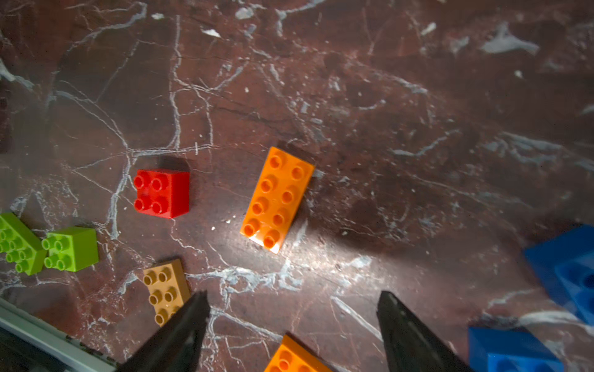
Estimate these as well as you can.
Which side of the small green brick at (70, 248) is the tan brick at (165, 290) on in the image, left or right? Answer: right
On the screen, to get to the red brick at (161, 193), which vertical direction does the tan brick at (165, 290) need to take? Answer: up
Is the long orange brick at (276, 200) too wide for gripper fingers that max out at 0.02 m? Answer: Yes
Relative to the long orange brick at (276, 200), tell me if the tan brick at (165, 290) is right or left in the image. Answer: left
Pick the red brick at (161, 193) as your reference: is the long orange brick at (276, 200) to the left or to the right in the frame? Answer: right
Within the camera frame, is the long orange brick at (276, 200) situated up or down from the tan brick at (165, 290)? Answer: up
